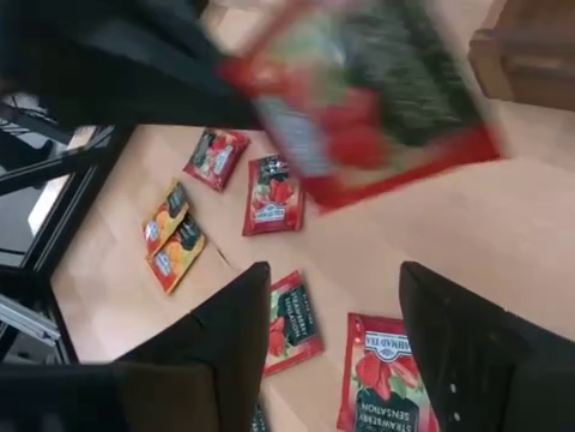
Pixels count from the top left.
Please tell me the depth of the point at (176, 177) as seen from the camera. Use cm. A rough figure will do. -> 47
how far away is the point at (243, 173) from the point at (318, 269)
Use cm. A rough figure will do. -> 14
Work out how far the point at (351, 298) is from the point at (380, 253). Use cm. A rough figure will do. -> 4
